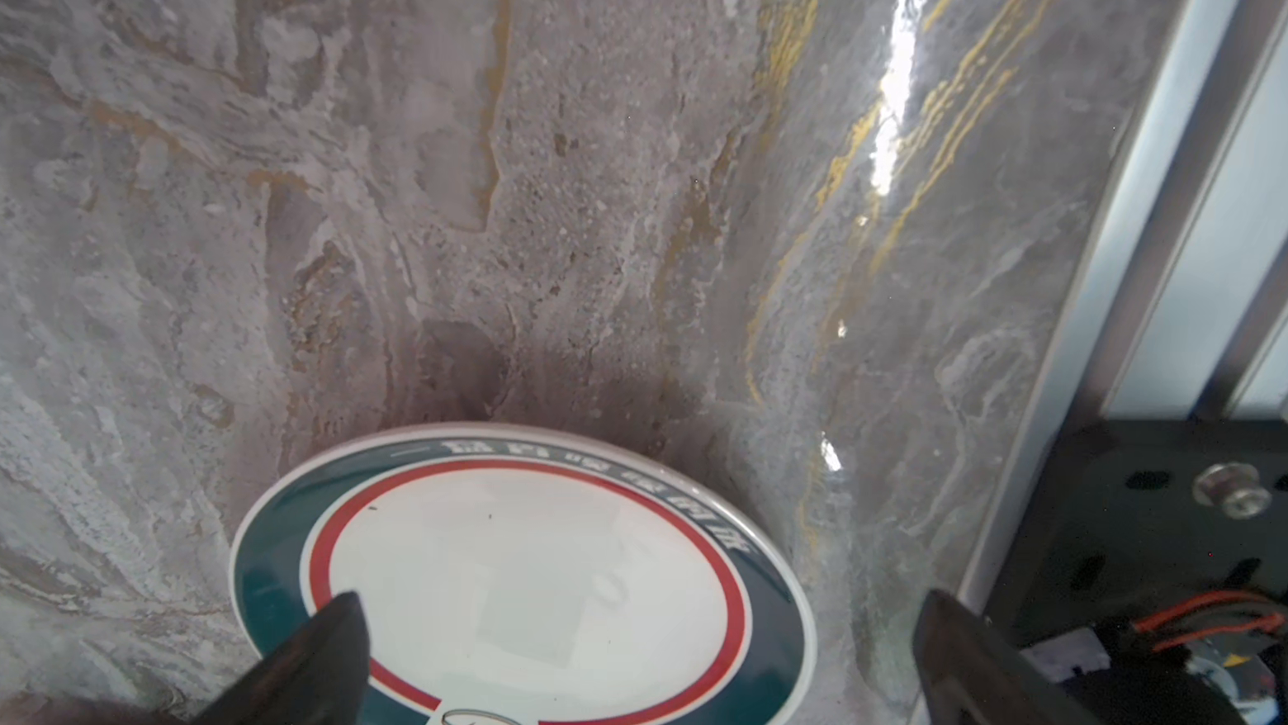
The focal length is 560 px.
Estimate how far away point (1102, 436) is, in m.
0.14
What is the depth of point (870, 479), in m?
0.16
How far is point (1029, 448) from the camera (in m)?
0.15
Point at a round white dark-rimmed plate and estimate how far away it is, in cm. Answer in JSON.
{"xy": [592, 626], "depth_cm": 19.1}
